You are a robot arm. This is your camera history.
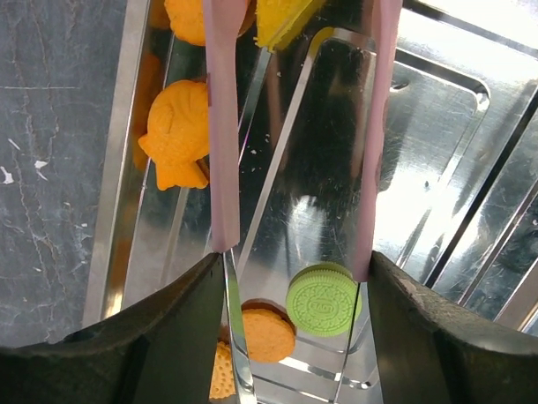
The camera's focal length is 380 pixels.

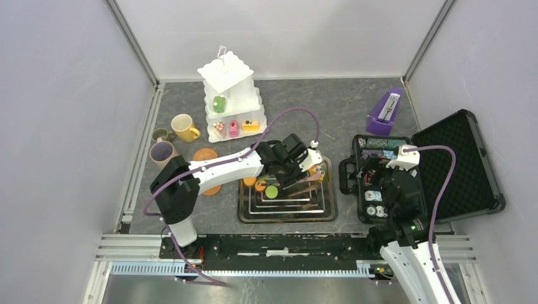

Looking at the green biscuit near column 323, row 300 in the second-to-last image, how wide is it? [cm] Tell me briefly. roughly 4.2 centimetres
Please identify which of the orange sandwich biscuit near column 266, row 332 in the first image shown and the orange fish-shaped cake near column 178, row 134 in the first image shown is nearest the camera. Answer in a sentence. Pretty sure it's the orange fish-shaped cake.
